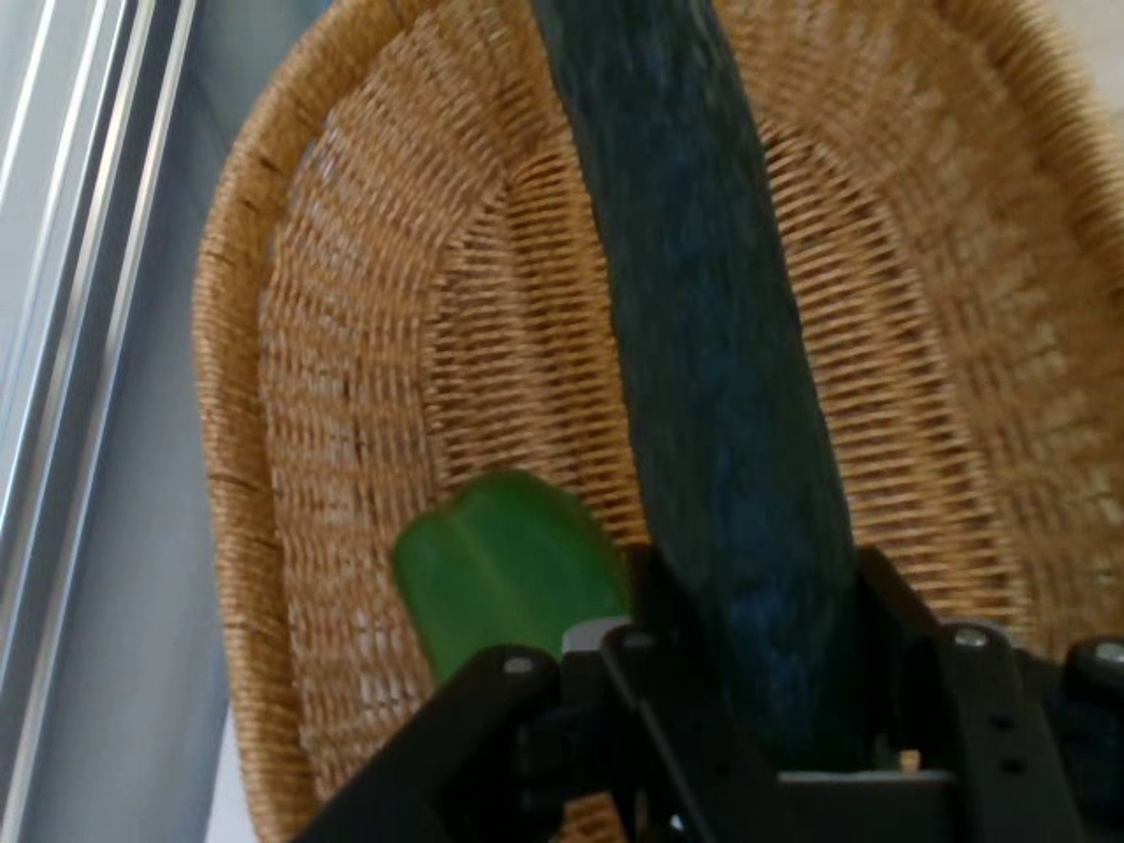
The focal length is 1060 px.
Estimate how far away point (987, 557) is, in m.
0.322
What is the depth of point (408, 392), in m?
0.371
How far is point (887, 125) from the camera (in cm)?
35.8
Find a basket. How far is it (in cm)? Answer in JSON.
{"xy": [404, 338], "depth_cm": 37.5}
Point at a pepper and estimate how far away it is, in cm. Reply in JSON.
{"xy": [510, 562], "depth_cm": 30.3}
